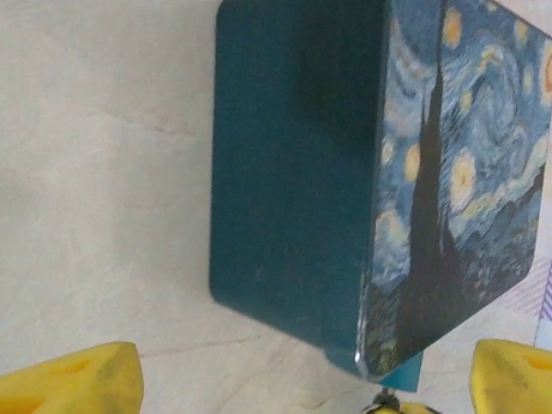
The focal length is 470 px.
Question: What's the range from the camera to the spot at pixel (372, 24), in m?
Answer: Roughly 0.125 metres from the viewpoint.

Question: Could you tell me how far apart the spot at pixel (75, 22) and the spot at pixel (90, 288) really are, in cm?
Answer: Close to 8.2 centimetres.

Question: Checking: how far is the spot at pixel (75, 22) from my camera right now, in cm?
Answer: About 13.8 centimetres from the camera.

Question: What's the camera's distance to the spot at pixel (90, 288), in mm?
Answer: Somewhere near 155 millimetres.

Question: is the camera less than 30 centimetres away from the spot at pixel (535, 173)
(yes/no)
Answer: yes

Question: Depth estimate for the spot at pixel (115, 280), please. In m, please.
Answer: It's about 0.161 metres away.

